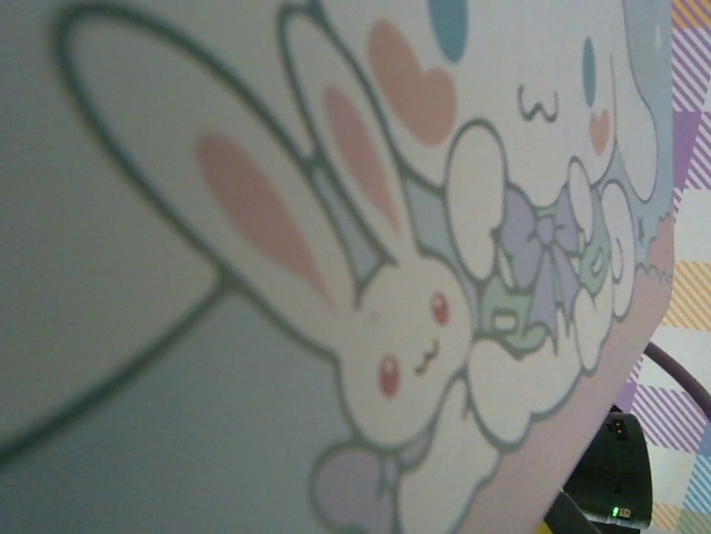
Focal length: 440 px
Query: The surface at column 637, row 409 and the surface at column 687, row 169: distance, in m? Answer in a sentence.
Result: The direct distance between the surface at column 637, row 409 and the surface at column 687, row 169 works out to 0.324 m.
Query: Please report the distance between the lens and the surface at column 681, row 470. In m, please. Answer in a sentence.
Result: The surface at column 681, row 470 is at a depth of 0.598 m.
Query: Is it the surface at column 637, row 409 or the surface at column 709, row 176 that's closer to the camera? Answer in a sentence.
Result: Between the surface at column 637, row 409 and the surface at column 709, row 176, the one more in the foreground is the surface at column 709, row 176.
